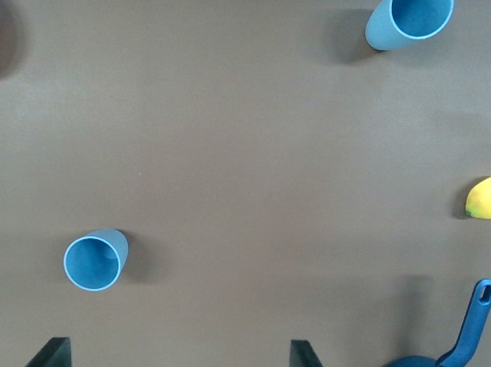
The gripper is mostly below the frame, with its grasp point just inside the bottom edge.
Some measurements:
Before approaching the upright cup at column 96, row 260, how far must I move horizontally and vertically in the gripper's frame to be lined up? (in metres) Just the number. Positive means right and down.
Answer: (-0.160, 0.062)
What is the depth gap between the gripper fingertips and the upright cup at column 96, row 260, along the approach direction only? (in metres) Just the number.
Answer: 0.415
